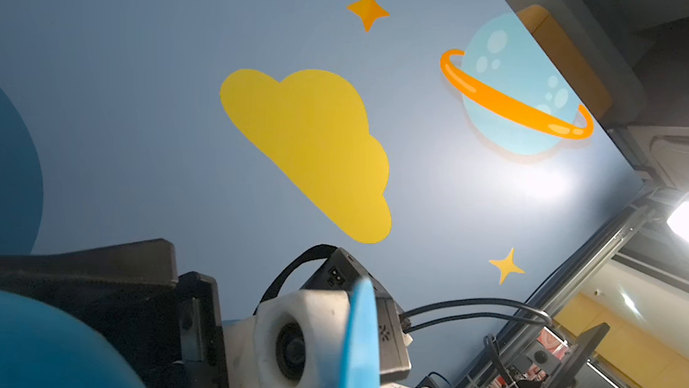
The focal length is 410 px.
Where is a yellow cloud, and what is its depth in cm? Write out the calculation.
Position in the image: (302, 115)
Edges: (287, 176), (361, 100)
Span in the image = √((361 - 287)² + (176 - 100)²) = 106 px
Actual span ≈ 16.7 cm
Depth = focal length · actual span / span in the image = 410 · 16.7 / 106 = 64.6 cm
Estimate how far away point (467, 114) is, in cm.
69.9
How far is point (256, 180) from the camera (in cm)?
68.6
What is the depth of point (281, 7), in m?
0.619
